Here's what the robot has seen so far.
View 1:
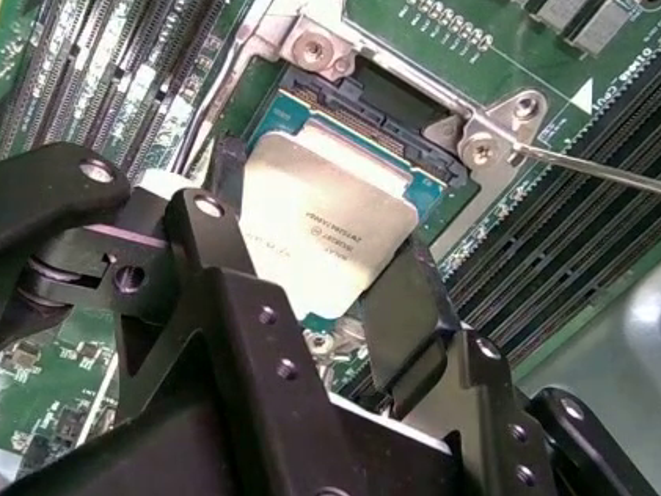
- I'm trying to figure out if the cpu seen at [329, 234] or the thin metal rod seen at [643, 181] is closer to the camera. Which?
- the thin metal rod
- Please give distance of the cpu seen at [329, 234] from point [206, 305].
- 6.7 centimetres
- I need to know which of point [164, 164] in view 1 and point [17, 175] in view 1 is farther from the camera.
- point [164, 164] in view 1
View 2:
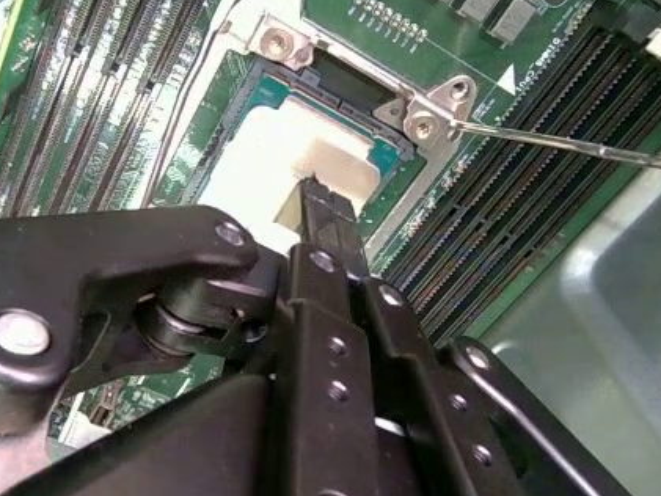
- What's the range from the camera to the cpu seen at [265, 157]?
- 17.2 centimetres
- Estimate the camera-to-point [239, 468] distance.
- 7.2 centimetres
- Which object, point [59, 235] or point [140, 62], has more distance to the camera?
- point [140, 62]
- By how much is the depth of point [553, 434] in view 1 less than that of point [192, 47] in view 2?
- 4.5 centimetres
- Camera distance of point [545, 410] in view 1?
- 11.9 centimetres
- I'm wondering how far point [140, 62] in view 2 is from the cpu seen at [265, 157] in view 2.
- 4.2 centimetres
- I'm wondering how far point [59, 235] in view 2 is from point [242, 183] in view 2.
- 9.2 centimetres
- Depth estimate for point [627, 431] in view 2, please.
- 16.4 centimetres
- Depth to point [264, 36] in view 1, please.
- 13.4 centimetres
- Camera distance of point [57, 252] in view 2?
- 8.3 centimetres
